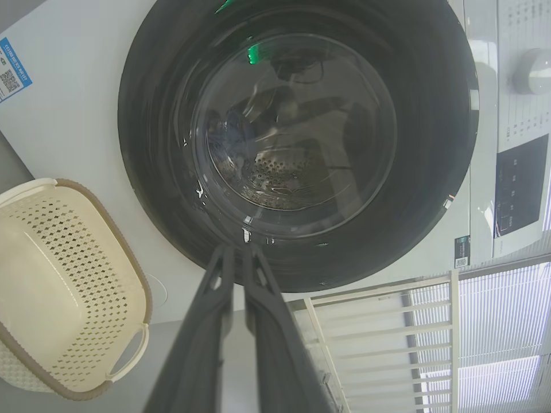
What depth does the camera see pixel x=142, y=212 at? 450 mm
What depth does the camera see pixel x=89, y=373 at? 371 mm
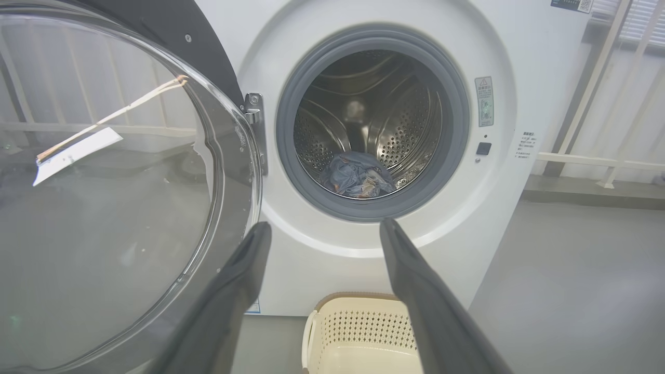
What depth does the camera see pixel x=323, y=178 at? 620 mm
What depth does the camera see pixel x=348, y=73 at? 630 mm
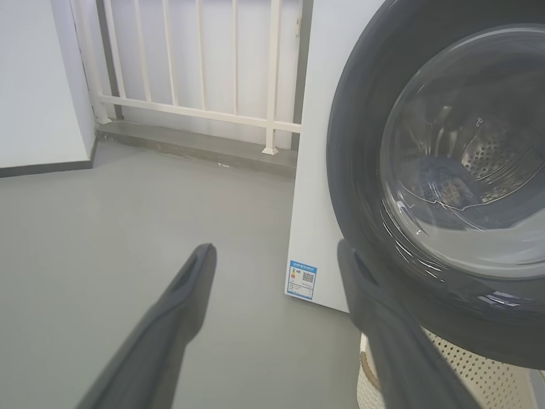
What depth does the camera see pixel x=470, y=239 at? 470 mm
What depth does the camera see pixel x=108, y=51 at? 1338 mm
